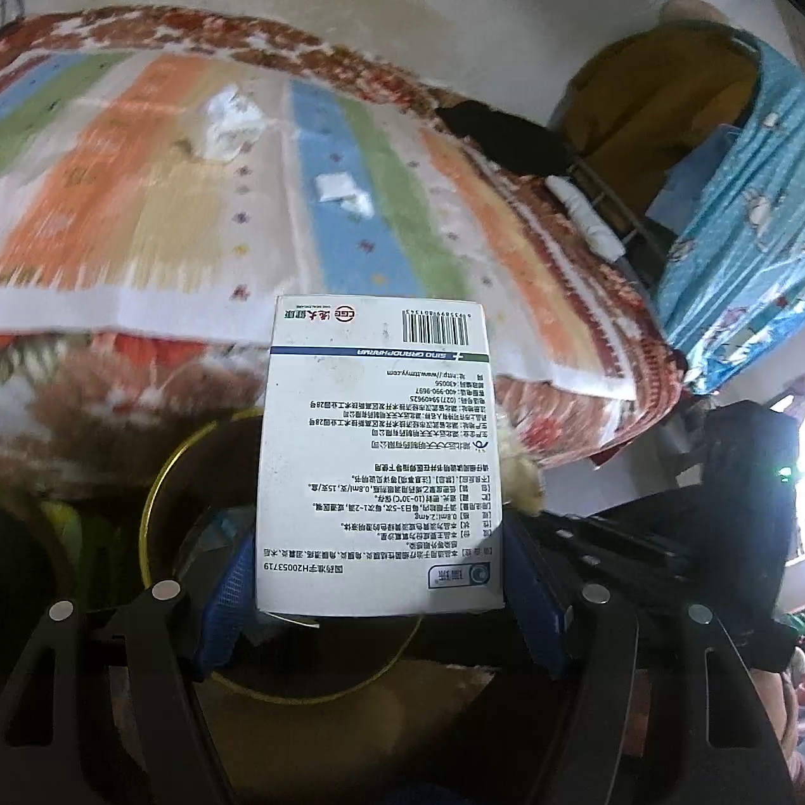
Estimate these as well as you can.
the white carton, width
(A) 4 cm
(B) 7 cm
B
